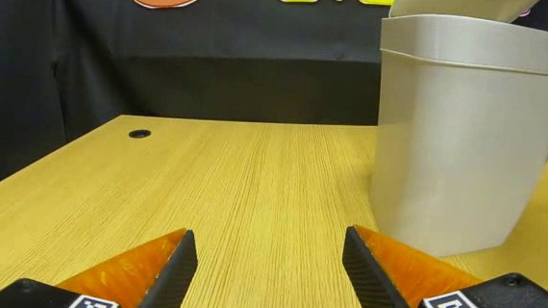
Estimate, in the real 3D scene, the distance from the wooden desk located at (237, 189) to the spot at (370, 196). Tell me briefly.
About 194 millimetres, straight-line.
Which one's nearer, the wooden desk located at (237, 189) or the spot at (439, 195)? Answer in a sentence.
That would be the spot at (439, 195).
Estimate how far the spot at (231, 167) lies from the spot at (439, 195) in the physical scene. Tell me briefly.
340 millimetres
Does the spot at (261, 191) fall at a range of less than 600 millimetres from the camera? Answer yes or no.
yes
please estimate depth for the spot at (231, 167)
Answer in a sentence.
I'd say 515 millimetres.
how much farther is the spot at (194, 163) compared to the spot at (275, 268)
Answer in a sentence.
The spot at (194, 163) sits 219 millimetres further back.
